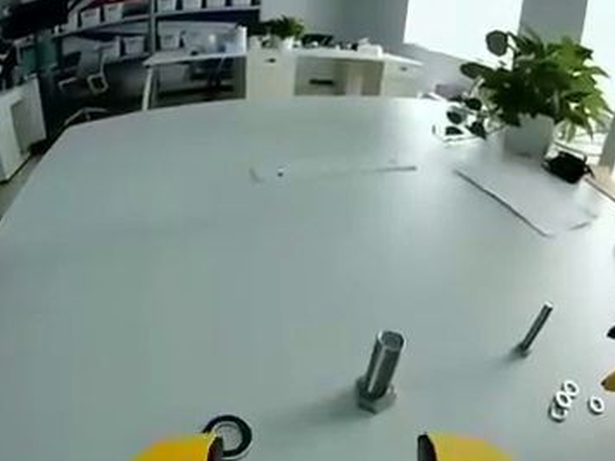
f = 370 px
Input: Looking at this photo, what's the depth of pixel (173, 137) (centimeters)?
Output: 75.4 cm.
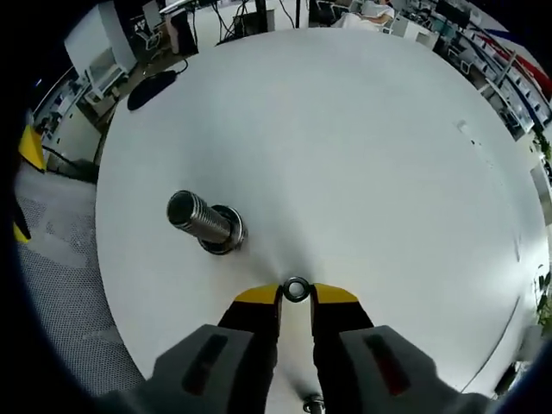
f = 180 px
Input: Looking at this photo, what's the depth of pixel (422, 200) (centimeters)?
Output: 14.6 cm.
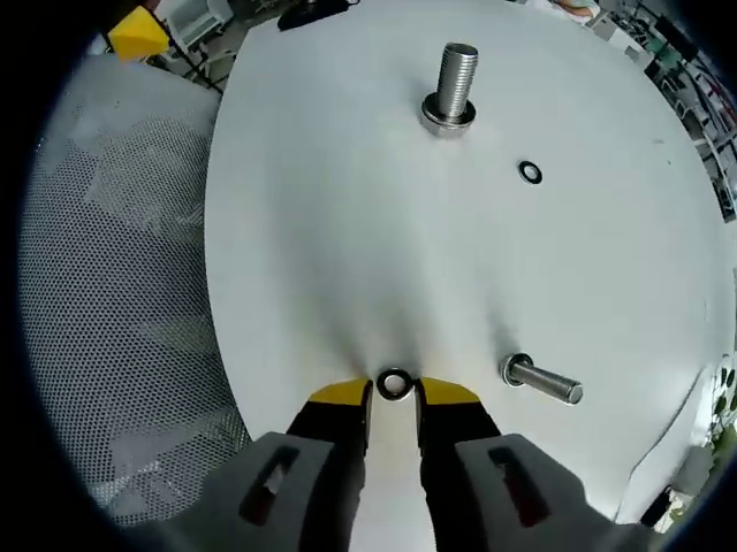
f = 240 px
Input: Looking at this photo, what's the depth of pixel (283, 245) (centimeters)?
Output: 13.9 cm.
